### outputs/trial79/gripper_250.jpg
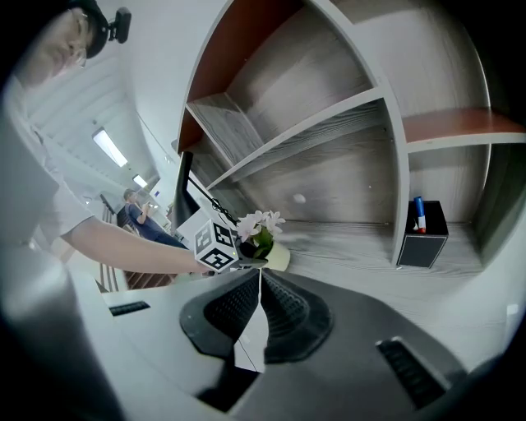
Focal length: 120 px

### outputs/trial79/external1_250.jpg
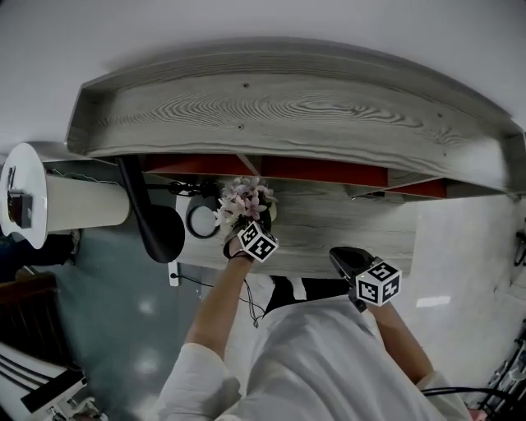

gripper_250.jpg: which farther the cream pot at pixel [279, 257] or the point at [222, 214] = the point at [222, 214]
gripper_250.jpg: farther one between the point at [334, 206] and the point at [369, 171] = the point at [334, 206]
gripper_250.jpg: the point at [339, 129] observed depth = 20 centimeters
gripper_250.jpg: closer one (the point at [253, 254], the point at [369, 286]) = the point at [369, 286]
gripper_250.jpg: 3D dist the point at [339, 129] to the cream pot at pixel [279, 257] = 36 centimeters
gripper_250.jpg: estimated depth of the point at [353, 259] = 28 centimeters
